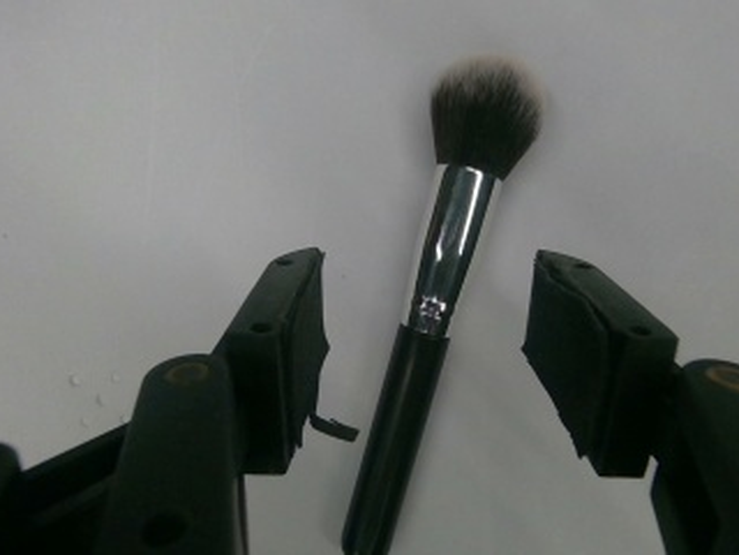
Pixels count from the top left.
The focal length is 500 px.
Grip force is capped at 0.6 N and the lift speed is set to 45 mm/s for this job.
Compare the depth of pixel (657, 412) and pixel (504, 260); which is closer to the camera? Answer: pixel (657, 412)
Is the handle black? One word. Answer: Yes
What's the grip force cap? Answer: 0.6 N
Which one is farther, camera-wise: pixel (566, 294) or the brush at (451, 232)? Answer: the brush at (451, 232)
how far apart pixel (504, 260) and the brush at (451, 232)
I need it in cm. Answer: 2.7 centimeters
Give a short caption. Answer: Makeup brush between gripper jaws
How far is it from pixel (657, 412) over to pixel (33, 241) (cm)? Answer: 19.2 centimeters
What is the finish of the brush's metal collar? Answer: Shiny, smooth silver
